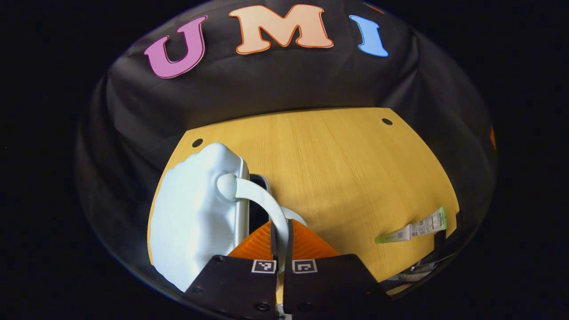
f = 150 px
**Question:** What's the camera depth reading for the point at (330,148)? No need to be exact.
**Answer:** 472 millimetres

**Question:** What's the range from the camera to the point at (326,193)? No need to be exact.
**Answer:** 370 millimetres

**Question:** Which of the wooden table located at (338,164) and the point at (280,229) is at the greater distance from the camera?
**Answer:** the wooden table located at (338,164)

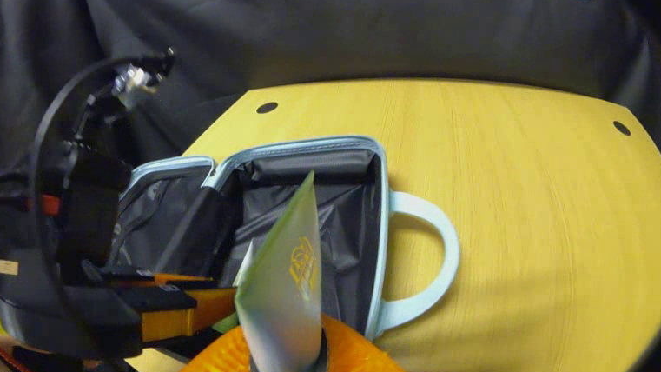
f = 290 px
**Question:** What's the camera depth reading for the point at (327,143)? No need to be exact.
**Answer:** 366 millimetres

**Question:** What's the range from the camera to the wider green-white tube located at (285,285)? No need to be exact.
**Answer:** 77 millimetres

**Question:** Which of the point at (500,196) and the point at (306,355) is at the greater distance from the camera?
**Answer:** the point at (500,196)

